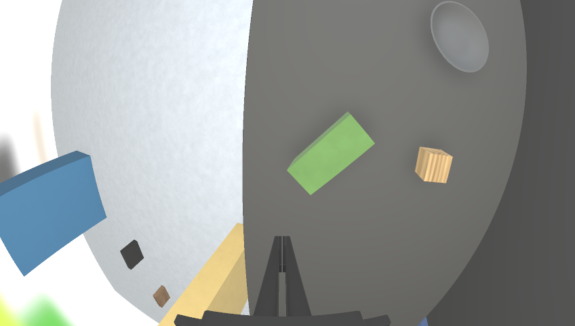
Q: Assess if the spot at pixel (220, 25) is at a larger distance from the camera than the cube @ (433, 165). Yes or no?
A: yes
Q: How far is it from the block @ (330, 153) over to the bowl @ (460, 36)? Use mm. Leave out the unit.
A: 317
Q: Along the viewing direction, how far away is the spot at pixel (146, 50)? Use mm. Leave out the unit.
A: 1005
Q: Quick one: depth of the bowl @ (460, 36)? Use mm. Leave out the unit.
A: 213
